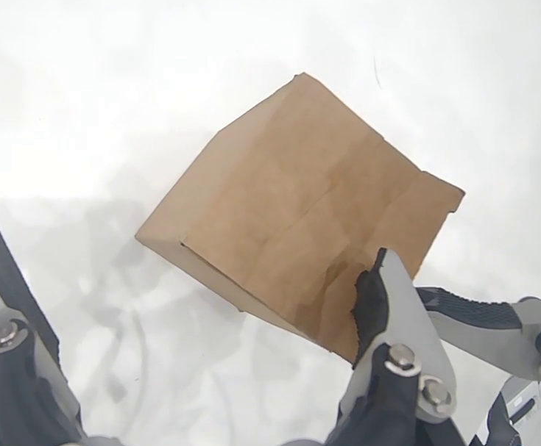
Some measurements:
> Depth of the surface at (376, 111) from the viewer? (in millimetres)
272
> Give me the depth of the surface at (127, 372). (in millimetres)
173
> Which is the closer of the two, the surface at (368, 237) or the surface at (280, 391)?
surface at (368, 237)
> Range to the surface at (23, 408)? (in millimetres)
57
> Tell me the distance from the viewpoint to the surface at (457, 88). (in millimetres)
322
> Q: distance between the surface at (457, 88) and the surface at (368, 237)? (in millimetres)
248
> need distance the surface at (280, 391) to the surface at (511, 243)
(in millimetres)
269
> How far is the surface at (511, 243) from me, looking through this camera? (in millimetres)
361
